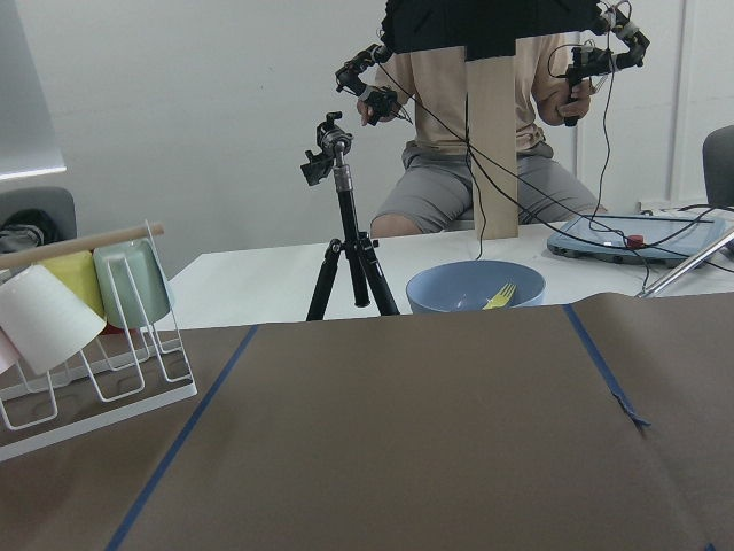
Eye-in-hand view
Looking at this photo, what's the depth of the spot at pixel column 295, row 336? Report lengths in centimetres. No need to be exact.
66
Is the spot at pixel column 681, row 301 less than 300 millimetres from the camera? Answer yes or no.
no
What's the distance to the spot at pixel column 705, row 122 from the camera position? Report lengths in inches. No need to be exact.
92
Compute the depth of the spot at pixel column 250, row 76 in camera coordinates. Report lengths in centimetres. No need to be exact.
238
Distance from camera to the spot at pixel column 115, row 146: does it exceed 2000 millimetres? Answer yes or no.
yes
